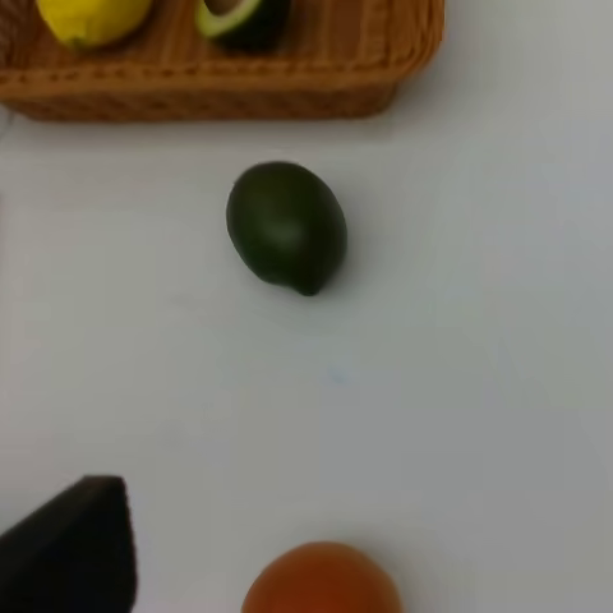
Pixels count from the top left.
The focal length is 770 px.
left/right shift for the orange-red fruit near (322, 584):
3.5 cm left
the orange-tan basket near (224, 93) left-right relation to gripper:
left
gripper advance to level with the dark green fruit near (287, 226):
27.6 cm
